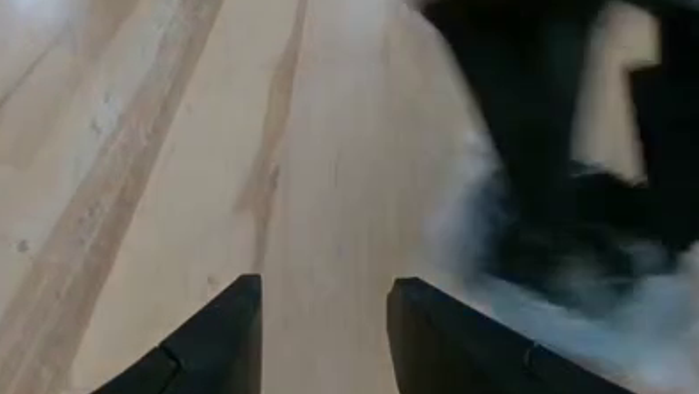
The surface at (57, 9) is at a depth of twenty-eight centimetres.
In the real scene, the surface at (34, 295) and the surface at (442, 260) are separated by thirteen centimetres, point to point.
The camera's distance to the surface at (657, 387) comes out to eighteen centimetres.
Measured from the camera, the surface at (52, 173) is nineteen centimetres away.
Between the surface at (570, 197) and the surface at (442, 260), the more distant from the lens is the surface at (442, 260).
The range from the camera to the surface at (34, 295) is sixteen centimetres.
